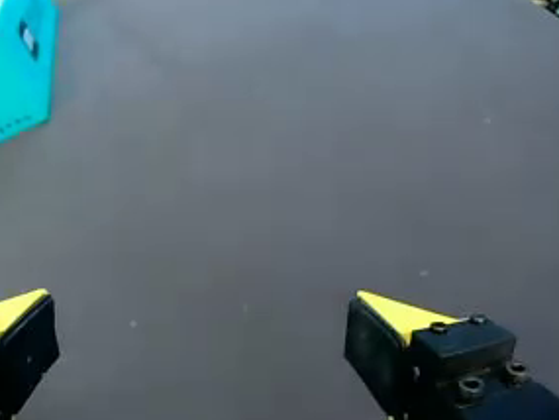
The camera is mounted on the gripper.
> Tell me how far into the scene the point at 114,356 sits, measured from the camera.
approx. 27 cm
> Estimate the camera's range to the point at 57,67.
approx. 51 cm
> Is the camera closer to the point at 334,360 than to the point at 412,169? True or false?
true
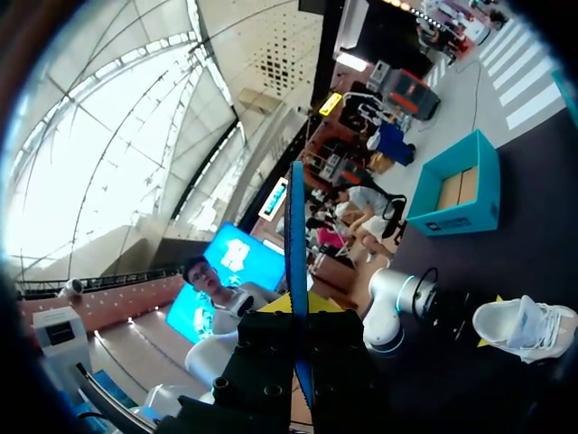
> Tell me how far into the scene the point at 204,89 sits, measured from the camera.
approx. 364 cm
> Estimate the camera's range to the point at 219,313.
approx. 90 cm
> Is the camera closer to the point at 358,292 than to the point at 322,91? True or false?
true
